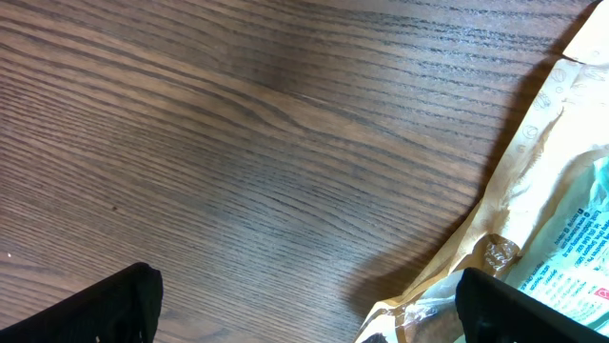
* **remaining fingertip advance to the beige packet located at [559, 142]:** 0.049 meters
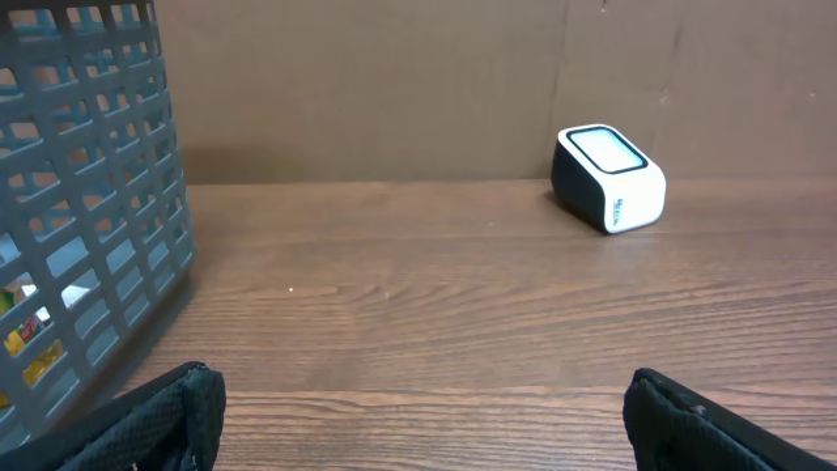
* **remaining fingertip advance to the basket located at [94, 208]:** 0.161 meters
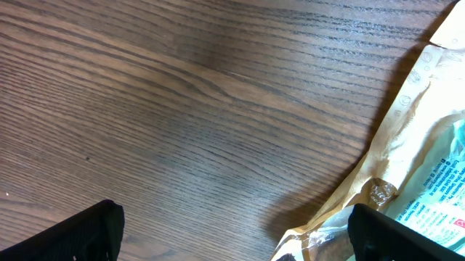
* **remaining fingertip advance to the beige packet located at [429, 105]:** 0.050 meters
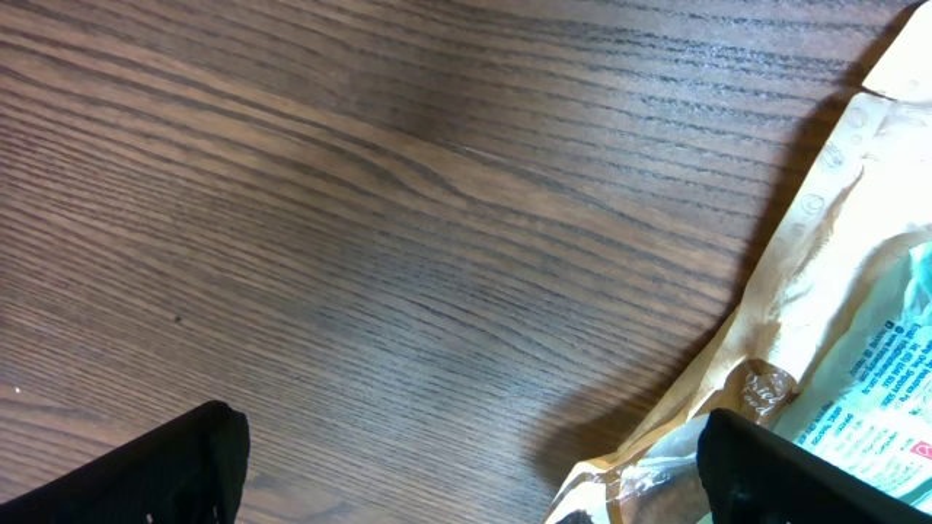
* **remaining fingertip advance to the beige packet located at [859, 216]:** 0.049 meters
